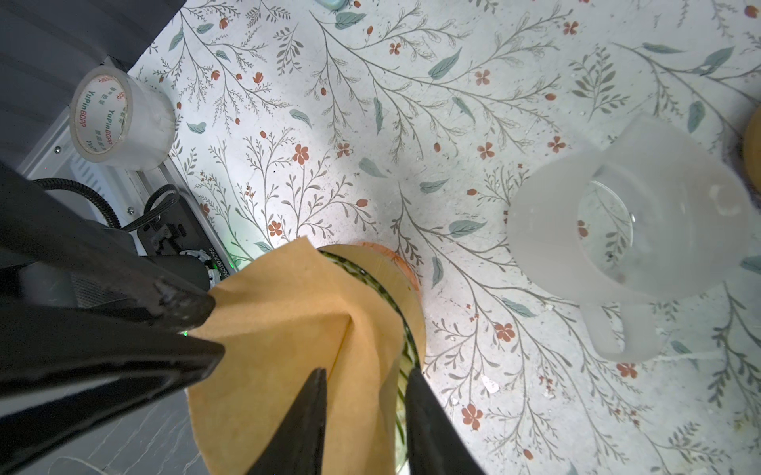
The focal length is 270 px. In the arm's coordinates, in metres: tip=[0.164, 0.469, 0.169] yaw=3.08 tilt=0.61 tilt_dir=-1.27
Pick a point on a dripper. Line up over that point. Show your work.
Dripper: at (634, 214)
Where the gripper would land: (405, 306)
Offset right in the picture ≈ 0.180 m
Offset up in the picture ≈ 0.072 m
Picture right, in the arm's axes = (cos(yaw), sin(yaw)) = (cos(3.08), sin(3.08)) = (-0.998, 0.062)
Picture up, in the arm's axes = (-sin(yaw), cos(yaw)) = (-0.062, -0.998)
Move = offset right × picture right + offset up × picture up = 0.180 × (-0.998, 0.062) + 0.072 × (-0.062, -0.998) = (-0.184, -0.061) m
Goal = tip + move = (0.164, 0.469) + (-0.184, -0.061) = (-0.020, 0.408) m
Distance to move = √((-0.184)² + (-0.061)²) = 0.194 m
Lined up before moving (within 0.02 m)? 0.194 ≥ 0.02, so no
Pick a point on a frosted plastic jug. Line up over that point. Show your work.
Frosted plastic jug: at (618, 230)
Where the gripper would land: (405, 306)
Offset right in the picture ≈ 0.169 m
Offset up in the picture ≈ 0.060 m
Picture right, in the arm's axes = (cos(yaw), sin(yaw)) = (cos(3.08), sin(3.08)) = (-0.998, 0.062)
Picture up, in the arm's axes = (-sin(yaw), cos(yaw)) = (-0.062, -0.998)
Move = offset right × picture right + offset up × picture up = 0.169 × (-0.998, 0.062) + 0.060 × (-0.062, -0.998) = (-0.172, -0.049) m
Goal = tip + move = (0.164, 0.469) + (-0.172, -0.049) = (-0.008, 0.420) m
Distance to move = √((-0.172)² + (-0.049)²) = 0.179 m
Lined up before moving (within 0.02 m)? 0.179 ≥ 0.02, so no
